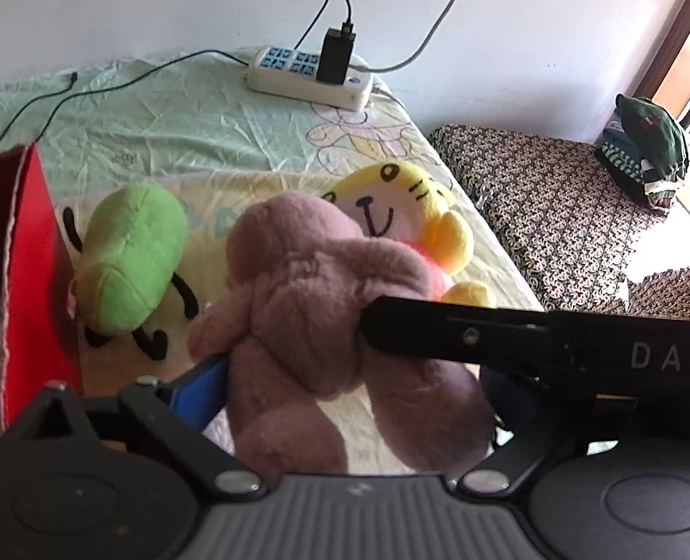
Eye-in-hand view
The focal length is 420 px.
1. From this vantage point, how far off is the yellow plush near (407, 213)? Roughly is fine. Write numbers in words.
Twenty-nine centimetres
2. From this vantage point, how far off is pixel (309, 405)? Roughly is fine. Write numbers in words.
Twelve centimetres
3. From this vantage point, how far off is the pink plush near (327, 315)? Roughly is fine. Write numbers in words.
Thirteen centimetres
4. From this vantage point, how far off is the bedsheet near (214, 128)? Roughly is fine. Write numbers in words.
Forty-four centimetres
5. From this vantage point, how far off is the red box near (18, 241)? Roughly is fine. Write numbers in words.
Sixteen centimetres
6. From this vantage point, how far off is the patterned bench near (549, 196)? Roughly is fine. Write numbers in words.
Seventy-four centimetres
